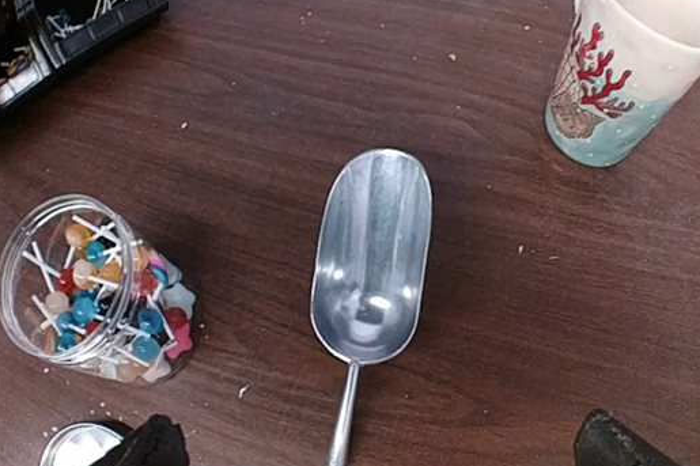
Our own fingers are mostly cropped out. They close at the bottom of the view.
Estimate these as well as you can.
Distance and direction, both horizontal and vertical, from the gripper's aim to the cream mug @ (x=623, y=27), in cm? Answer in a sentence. The lateral and vertical move bringing the gripper in line with the cream mug @ (x=623, y=27) is 13.2cm to the right and 8.7cm up.
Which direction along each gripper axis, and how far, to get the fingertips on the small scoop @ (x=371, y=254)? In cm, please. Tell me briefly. It's 0.2cm to the left, 3.6cm down and 14.8cm forward.
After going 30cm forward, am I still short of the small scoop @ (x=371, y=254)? nope
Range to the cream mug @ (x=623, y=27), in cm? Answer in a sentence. As far as I can tell, the cream mug @ (x=623, y=27) is 20.8cm from the camera.
